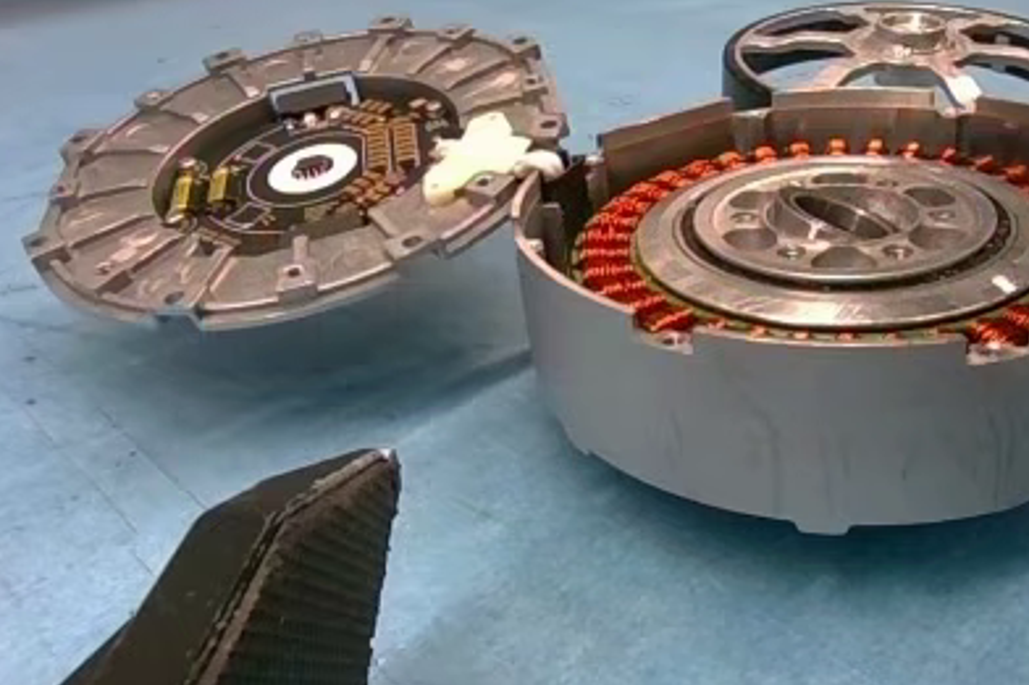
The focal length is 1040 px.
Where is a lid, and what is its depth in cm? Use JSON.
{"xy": [258, 192], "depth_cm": 18.2}
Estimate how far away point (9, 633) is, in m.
0.122
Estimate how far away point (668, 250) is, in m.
0.148
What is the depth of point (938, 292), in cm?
13.2
